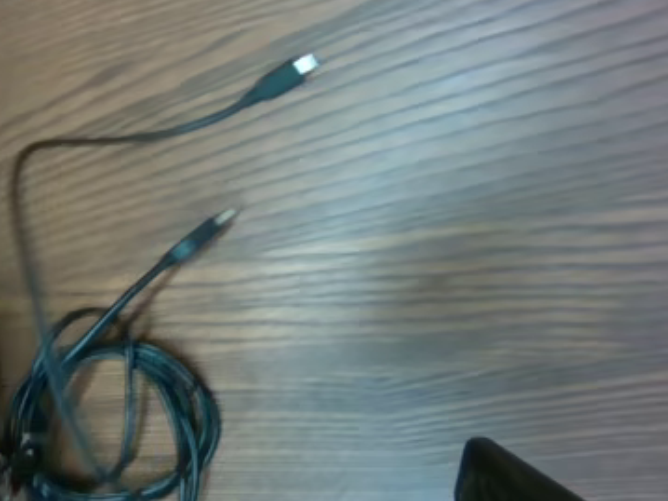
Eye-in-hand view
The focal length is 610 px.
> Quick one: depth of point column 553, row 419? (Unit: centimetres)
Around 31.0 cm
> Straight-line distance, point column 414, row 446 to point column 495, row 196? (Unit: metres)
Around 0.132 m
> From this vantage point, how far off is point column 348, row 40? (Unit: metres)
Around 0.309 m
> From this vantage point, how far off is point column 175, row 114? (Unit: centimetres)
Around 32.6 cm
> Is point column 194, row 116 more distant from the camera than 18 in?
No
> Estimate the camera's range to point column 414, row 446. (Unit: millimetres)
Around 321 mm
